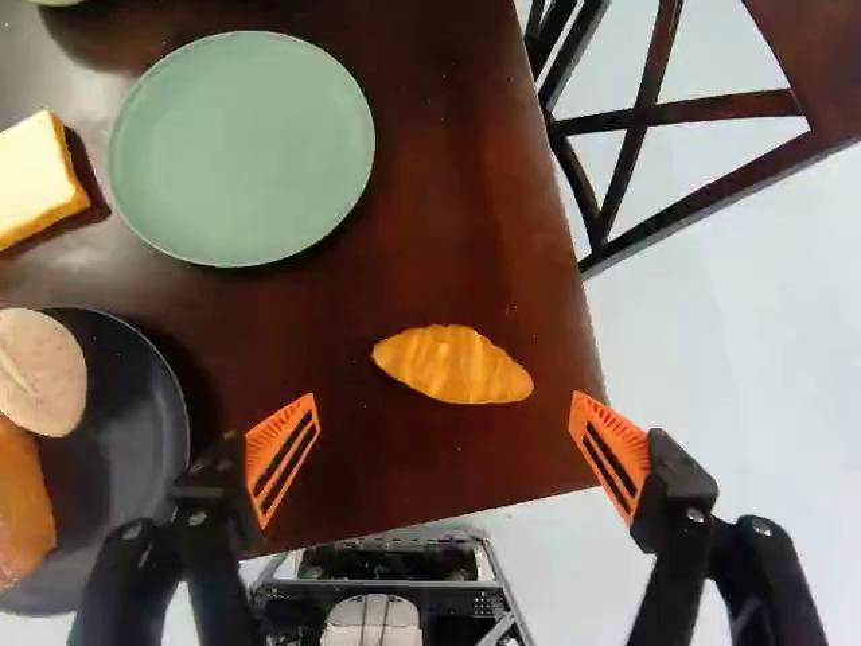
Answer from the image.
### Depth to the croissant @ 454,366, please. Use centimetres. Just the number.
26.1

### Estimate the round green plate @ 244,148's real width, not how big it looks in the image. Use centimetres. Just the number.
25.9

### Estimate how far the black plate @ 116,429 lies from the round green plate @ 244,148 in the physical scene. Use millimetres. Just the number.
284

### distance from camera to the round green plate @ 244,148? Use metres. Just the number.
0.313

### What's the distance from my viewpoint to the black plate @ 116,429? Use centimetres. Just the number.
27.3

